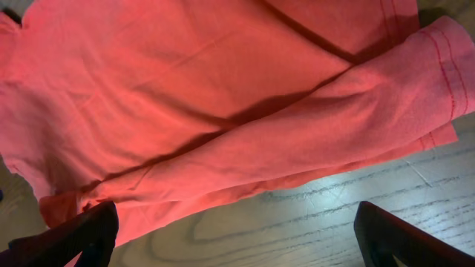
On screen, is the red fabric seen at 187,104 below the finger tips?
no
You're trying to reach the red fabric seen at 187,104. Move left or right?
left
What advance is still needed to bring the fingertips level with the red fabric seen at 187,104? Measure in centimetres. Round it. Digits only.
18
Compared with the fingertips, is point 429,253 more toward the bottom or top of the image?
bottom
